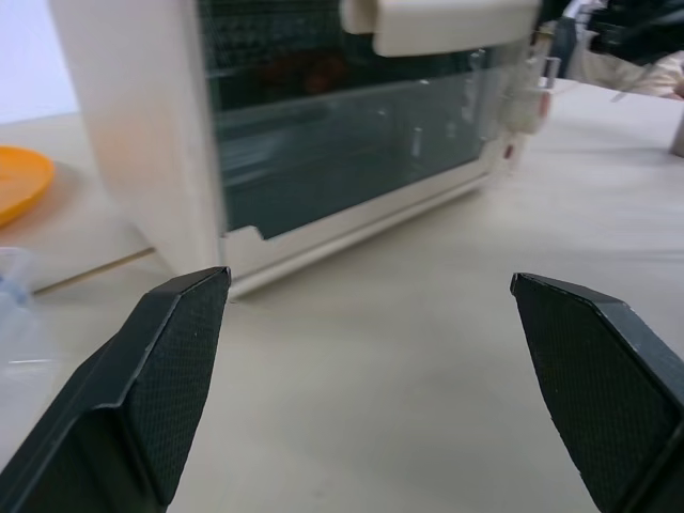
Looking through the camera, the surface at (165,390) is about 2.6 inches away.
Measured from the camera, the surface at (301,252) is 10.3 inches away.
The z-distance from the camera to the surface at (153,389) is 2.5 inches.
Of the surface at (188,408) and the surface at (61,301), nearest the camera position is the surface at (188,408).
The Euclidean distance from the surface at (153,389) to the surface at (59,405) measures 0.5 inches.
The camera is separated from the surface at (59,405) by 2.2 inches.
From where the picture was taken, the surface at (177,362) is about 2.8 inches away.
